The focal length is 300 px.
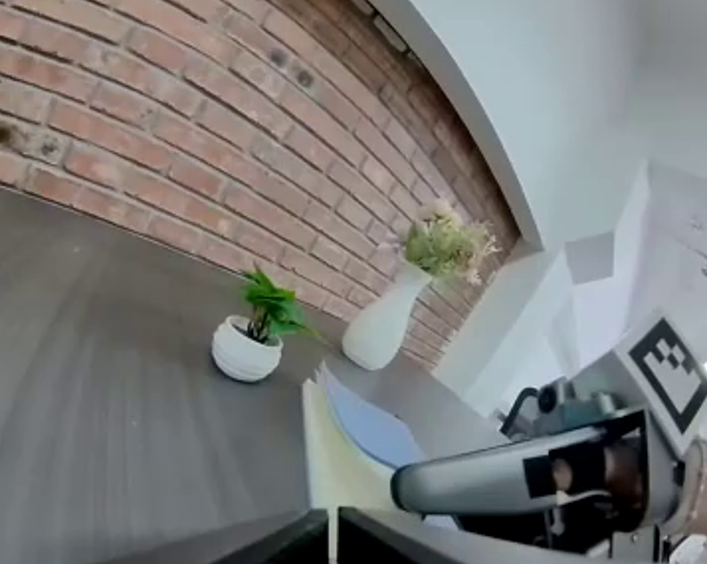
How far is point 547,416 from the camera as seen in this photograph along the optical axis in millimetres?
163

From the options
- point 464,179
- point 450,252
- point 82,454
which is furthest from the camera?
point 464,179

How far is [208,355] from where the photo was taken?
0.247 metres

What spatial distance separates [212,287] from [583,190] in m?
1.438

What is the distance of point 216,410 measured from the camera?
0.181 metres

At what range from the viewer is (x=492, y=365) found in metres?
1.154

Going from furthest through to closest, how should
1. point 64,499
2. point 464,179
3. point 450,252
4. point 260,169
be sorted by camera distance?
point 464,179
point 260,169
point 450,252
point 64,499

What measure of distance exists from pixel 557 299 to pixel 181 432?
61.51 inches

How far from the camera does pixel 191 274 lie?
0.458 meters

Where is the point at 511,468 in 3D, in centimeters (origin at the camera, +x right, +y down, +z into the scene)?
(7.3, 7.7, 10.7)

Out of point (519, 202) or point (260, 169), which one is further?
point (519, 202)

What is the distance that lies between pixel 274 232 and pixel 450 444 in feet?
1.820

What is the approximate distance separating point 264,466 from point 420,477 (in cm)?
9.9

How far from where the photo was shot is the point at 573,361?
2.571m

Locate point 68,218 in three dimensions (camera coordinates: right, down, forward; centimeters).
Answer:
(-44.2, -13.3, 37.1)

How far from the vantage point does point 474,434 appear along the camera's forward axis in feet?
1.720

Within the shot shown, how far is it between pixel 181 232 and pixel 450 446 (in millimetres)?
619

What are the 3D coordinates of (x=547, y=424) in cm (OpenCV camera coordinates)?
(12.9, 8.4, 16.1)

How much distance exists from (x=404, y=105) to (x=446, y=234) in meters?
0.451

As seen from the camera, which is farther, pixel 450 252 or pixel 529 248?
pixel 529 248

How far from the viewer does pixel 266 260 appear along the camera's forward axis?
681 mm

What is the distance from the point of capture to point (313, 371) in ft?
1.186
